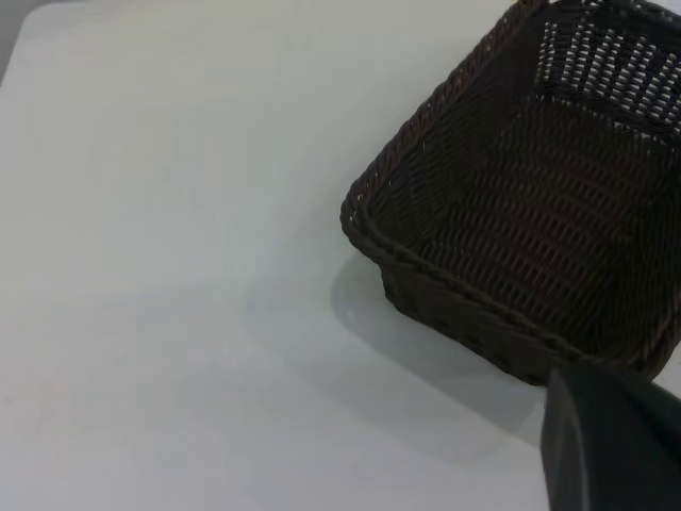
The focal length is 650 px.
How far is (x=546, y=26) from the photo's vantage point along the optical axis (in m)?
0.53

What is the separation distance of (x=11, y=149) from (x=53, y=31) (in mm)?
165

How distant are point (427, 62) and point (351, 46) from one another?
7.8 cm

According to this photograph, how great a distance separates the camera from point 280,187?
1.798 feet

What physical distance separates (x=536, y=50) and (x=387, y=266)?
0.27 metres

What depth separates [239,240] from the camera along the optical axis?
519 mm

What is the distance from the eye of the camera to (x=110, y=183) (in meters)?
0.55

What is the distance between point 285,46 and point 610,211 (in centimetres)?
34.8

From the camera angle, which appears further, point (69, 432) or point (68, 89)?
point (68, 89)

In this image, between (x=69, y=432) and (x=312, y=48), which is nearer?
(x=69, y=432)

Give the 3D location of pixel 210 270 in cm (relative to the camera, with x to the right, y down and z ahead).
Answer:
(-10.6, 0.6, 50.2)

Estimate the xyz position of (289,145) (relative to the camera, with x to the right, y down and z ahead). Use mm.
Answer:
(-51, -104, 576)

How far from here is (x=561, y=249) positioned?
49.6 cm

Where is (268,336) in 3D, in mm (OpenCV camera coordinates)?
(-57, 53, 469)

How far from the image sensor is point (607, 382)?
4.49 inches

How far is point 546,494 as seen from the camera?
0.41 m

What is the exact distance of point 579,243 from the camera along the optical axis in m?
0.50

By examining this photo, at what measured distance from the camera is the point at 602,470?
3.37 inches

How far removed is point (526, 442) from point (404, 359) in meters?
0.10

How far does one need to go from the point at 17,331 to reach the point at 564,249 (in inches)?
16.05
